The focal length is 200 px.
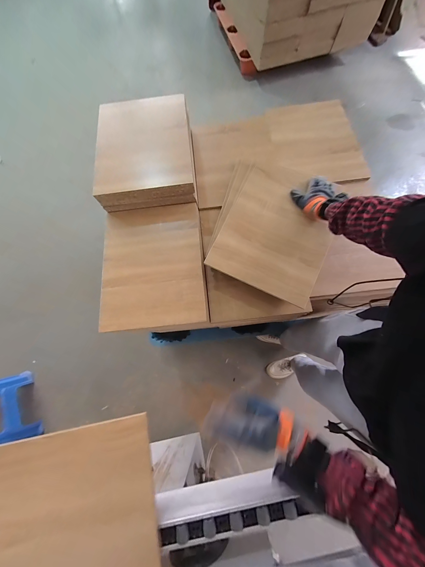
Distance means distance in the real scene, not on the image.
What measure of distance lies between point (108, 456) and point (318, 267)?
0.671 m

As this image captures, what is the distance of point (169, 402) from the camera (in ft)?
3.802

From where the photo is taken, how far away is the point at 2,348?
1291 millimetres

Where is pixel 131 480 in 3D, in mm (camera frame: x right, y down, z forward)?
(-154, 376, 387)

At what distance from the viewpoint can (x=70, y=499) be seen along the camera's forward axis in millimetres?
376

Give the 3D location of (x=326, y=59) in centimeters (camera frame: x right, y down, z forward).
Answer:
(103.4, -203.1, 184.1)

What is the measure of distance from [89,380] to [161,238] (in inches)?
48.41

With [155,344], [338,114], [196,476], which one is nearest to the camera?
[196,476]

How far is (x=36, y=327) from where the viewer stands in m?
1.367

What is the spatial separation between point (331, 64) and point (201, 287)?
8.524ft

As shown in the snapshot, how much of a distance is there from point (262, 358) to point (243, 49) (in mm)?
2494

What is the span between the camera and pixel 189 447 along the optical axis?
88.2 centimetres

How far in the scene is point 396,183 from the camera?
1.549 metres

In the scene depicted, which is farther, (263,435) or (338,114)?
(338,114)

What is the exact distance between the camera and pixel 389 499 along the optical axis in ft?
0.960

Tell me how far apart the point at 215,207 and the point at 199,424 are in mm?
1141

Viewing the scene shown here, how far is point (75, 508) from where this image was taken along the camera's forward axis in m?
0.375

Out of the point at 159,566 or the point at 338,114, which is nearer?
the point at 159,566

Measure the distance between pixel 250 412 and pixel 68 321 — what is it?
61.45 inches

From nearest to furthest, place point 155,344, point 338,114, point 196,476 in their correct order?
point 196,476 < point 338,114 < point 155,344

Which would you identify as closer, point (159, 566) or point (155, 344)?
point (159, 566)

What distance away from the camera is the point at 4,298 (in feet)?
4.484

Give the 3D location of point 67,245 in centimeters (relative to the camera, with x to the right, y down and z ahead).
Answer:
(-110.0, -29.1, 153.7)
